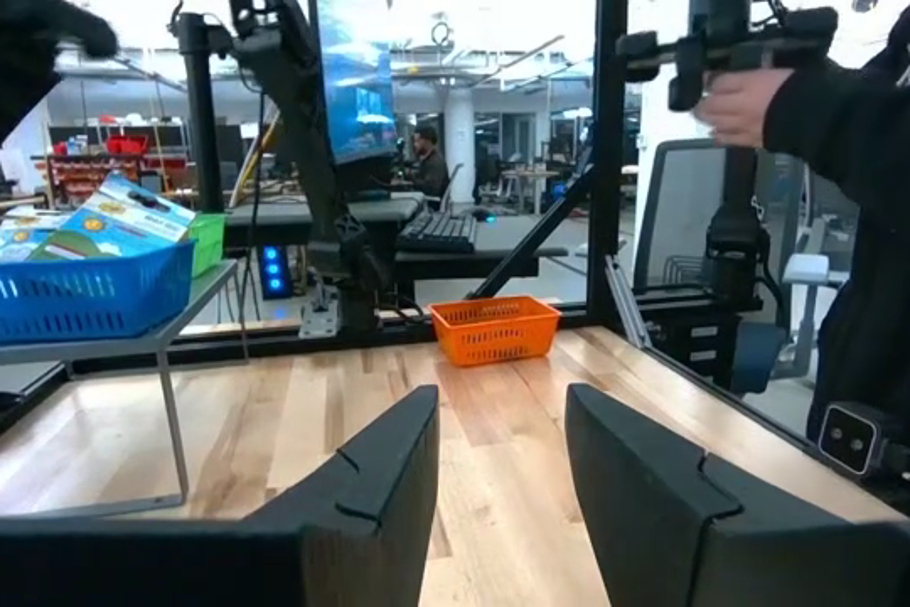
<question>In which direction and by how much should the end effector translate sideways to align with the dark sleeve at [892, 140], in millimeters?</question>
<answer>296 mm right</answer>
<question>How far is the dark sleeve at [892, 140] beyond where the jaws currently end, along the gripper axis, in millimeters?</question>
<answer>303 mm</answer>
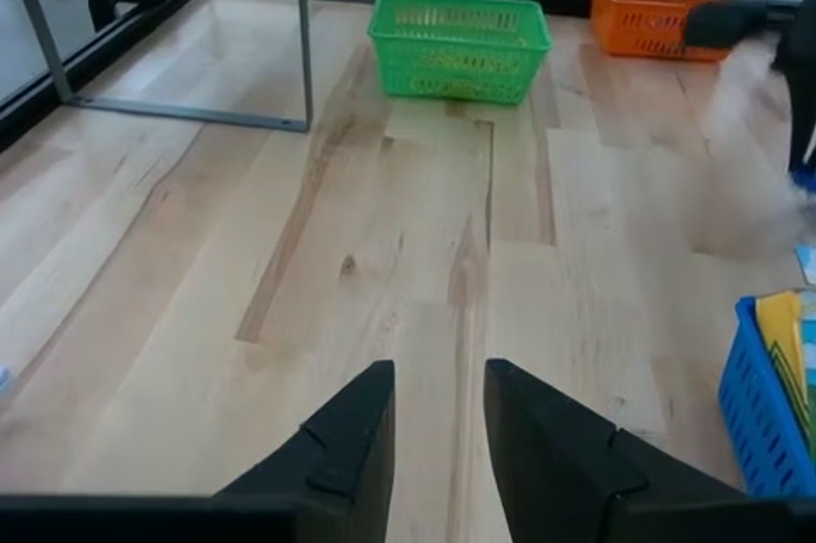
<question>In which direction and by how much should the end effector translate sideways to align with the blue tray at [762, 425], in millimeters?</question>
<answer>140 mm right</answer>
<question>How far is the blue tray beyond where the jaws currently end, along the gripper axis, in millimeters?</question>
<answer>92 mm</answer>
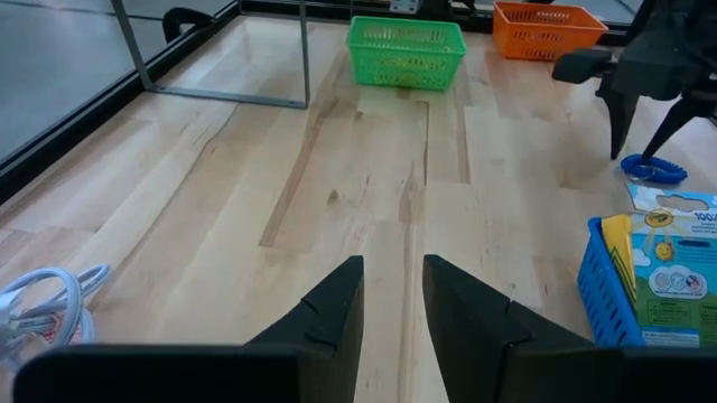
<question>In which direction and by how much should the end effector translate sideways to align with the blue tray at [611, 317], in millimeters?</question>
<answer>138 mm right</answer>
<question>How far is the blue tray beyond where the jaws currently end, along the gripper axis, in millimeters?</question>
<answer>83 mm</answer>
